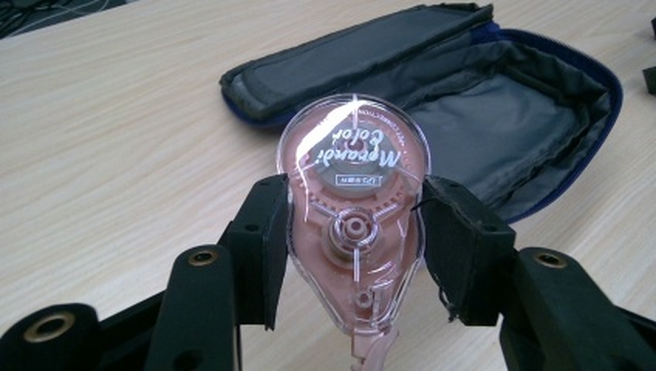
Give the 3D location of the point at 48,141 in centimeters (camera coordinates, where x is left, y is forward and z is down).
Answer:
(21.5, 25.7, -3.4)

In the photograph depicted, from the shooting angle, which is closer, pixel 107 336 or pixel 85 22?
pixel 107 336

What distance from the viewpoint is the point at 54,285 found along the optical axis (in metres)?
0.190

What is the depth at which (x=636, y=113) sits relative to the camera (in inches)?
10.56

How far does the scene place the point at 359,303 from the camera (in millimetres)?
80

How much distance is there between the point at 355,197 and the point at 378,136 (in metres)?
0.020

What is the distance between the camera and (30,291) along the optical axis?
0.616ft

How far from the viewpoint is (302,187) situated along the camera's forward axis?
9.7cm

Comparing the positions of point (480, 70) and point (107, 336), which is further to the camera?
point (480, 70)

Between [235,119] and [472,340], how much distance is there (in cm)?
22.1

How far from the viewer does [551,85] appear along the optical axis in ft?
0.835

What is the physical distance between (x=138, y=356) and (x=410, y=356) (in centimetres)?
14.3

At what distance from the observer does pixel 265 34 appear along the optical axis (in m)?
0.343

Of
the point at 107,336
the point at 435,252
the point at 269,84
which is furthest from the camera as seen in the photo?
the point at 269,84

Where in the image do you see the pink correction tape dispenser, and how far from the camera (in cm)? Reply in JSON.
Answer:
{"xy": [355, 224], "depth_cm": 8.9}

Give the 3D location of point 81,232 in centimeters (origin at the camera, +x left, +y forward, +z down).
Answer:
(15.5, 21.0, 3.0)

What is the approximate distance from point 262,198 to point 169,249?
14.6cm

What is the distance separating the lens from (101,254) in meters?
0.201
